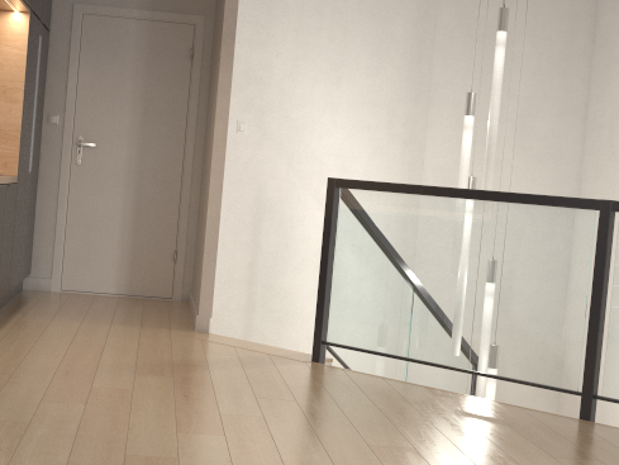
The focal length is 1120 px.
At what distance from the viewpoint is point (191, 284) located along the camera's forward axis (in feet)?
27.5

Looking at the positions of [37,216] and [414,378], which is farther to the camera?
[37,216]

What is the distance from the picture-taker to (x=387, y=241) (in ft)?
19.2

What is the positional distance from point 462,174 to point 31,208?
309 cm

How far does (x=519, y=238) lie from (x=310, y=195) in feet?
7.62

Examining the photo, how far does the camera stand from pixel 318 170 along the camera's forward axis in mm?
7527

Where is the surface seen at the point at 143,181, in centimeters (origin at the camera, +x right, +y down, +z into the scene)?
(-124, -38, 830)

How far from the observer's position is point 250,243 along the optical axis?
23.1ft

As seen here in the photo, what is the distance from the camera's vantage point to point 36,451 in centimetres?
368

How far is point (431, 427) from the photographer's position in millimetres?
4682

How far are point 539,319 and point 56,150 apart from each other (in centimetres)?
423

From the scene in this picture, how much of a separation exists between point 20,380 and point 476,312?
2.20 m

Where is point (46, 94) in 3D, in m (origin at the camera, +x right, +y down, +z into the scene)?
(-1.94, -1.02, 8.16)

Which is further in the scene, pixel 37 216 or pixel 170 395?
pixel 37 216

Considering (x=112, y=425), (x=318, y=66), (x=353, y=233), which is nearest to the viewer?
(x=112, y=425)

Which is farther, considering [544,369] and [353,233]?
[353,233]

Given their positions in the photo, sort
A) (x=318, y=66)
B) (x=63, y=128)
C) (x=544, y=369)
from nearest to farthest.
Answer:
(x=544, y=369)
(x=318, y=66)
(x=63, y=128)

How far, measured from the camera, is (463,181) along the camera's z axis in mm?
6810

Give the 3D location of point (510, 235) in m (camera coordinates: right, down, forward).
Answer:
(0.96, 0.01, 5.44)

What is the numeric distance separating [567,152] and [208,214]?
3230mm

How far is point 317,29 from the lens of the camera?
24.2 feet

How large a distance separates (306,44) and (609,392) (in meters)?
3.21

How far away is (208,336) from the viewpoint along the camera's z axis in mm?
6682
